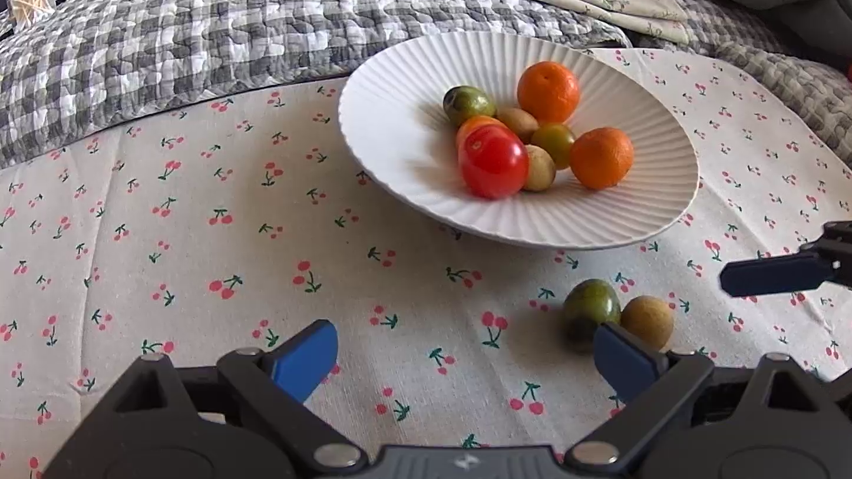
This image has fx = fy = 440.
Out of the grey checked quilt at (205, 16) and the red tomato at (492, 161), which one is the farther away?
the grey checked quilt
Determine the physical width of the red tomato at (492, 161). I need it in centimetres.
about 3.5 centimetres
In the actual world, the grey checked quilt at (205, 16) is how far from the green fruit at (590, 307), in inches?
about 13.7 inches
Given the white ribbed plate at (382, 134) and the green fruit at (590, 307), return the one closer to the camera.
the green fruit
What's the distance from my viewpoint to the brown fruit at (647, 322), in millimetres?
about 181 millimetres
